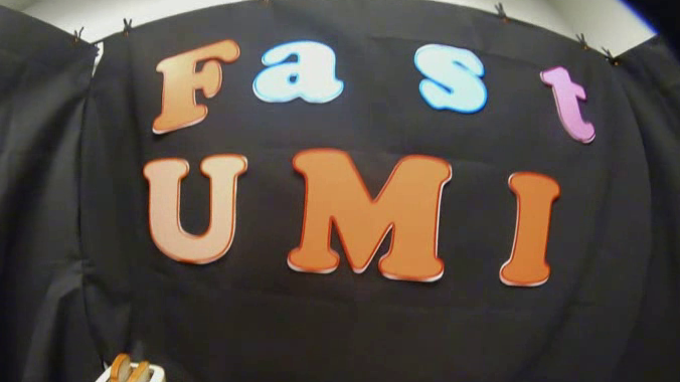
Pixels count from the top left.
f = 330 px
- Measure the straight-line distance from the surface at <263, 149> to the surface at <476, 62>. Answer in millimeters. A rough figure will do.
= 653
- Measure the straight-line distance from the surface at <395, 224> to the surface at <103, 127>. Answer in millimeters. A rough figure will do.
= 939
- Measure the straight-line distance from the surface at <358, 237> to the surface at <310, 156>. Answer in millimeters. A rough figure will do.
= 244
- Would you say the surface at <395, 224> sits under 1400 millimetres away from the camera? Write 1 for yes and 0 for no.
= 1
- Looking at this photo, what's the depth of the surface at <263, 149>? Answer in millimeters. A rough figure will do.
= 797
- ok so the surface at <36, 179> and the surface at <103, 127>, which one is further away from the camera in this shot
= surface at <103, 127>
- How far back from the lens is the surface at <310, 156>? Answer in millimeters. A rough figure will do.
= 780
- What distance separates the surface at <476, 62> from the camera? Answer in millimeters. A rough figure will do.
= 802
